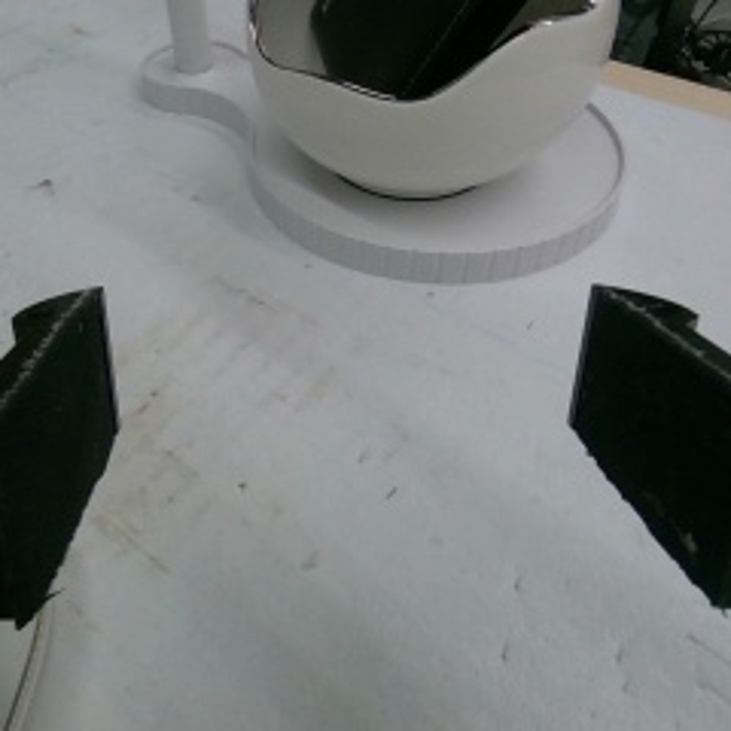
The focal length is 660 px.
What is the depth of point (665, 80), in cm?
39.2
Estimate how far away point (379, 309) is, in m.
0.245
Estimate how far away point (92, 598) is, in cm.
17.4
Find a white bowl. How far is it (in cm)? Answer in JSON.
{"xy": [418, 147], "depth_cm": 22.6}
